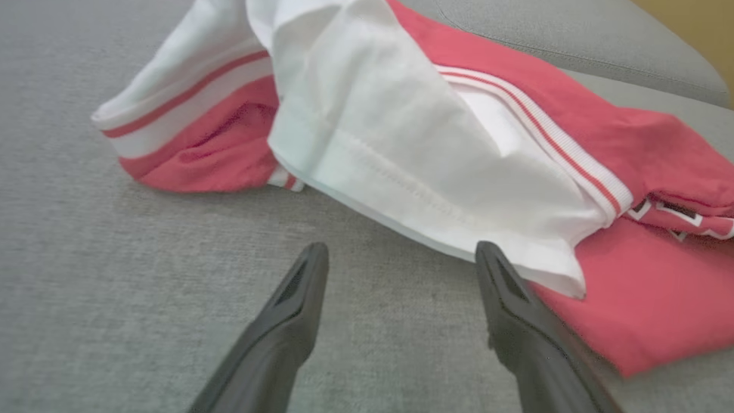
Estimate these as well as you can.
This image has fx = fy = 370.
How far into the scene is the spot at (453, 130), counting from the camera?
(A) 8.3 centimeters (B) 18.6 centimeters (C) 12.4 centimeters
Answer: (C)
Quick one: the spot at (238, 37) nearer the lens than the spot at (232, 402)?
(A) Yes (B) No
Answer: (B)
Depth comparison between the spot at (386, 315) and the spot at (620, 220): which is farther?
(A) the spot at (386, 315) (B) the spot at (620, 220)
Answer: (B)
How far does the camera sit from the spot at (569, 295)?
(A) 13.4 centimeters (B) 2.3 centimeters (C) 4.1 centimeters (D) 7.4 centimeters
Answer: (A)
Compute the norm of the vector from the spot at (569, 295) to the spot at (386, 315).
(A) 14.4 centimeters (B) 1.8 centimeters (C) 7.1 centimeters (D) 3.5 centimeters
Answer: (C)
